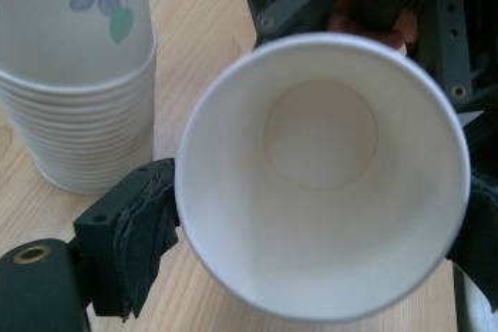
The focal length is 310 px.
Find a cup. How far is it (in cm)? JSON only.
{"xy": [323, 163], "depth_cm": 12.9}
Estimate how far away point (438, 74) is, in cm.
9.8
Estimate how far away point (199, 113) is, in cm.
7.3
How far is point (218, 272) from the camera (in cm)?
8.0
